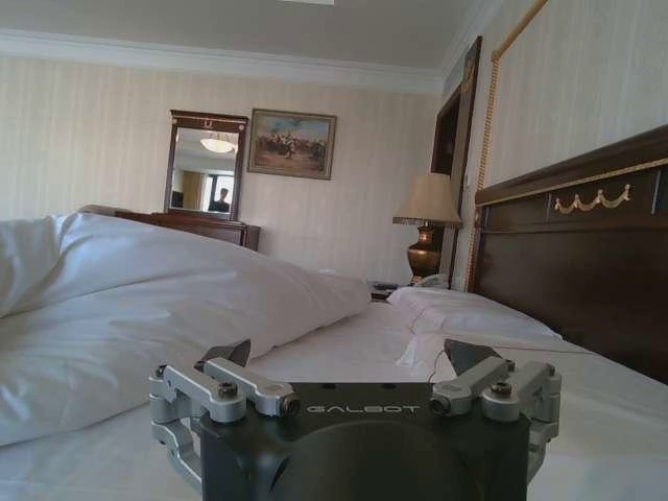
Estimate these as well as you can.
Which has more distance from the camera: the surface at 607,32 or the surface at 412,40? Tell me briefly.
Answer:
The surface at 412,40.
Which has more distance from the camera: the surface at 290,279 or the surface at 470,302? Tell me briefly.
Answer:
The surface at 470,302.
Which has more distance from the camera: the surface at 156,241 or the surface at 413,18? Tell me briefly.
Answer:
The surface at 413,18.
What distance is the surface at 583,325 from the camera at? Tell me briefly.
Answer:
3.7 ft from the camera.
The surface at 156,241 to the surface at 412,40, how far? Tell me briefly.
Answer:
10.4 ft
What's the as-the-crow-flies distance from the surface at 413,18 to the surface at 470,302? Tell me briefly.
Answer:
About 7.7 ft apart.
